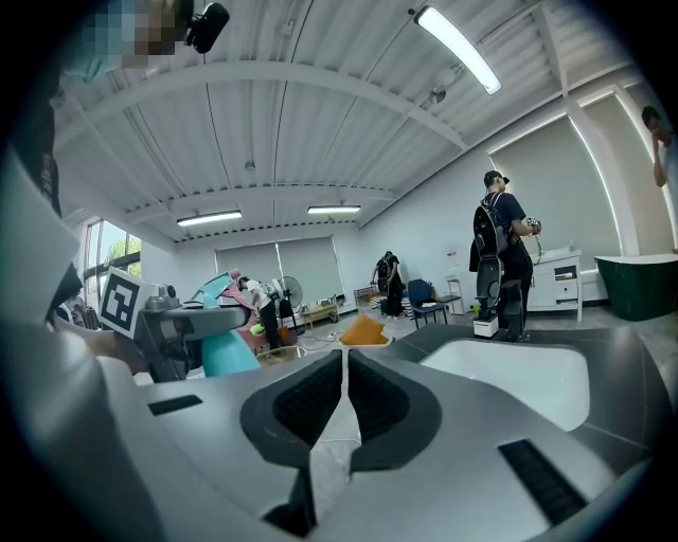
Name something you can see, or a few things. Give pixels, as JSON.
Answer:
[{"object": "spray bottle", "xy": [220, 347]}]

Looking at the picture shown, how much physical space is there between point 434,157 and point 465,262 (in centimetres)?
203.0

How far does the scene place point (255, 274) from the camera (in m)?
4.109

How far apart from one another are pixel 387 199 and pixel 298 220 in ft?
7.864

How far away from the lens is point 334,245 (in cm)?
488.6

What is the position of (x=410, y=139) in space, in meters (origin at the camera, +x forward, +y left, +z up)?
(1.914, -1.048, 2.024)

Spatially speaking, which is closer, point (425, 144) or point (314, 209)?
point (425, 144)

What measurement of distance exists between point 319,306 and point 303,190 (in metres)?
3.003

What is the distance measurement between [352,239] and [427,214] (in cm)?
252.2

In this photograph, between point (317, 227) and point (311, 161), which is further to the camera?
point (317, 227)

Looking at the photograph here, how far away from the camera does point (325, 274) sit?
188.00 inches

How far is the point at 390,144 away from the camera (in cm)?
197.8

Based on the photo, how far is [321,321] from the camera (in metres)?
4.393

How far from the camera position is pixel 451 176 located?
93.25 inches

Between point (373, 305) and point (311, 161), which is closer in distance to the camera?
point (311, 161)

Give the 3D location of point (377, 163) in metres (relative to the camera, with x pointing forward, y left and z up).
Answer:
(2.455, -0.629, 1.898)

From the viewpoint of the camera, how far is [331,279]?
189.79 inches

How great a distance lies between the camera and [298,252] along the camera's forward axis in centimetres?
454.1
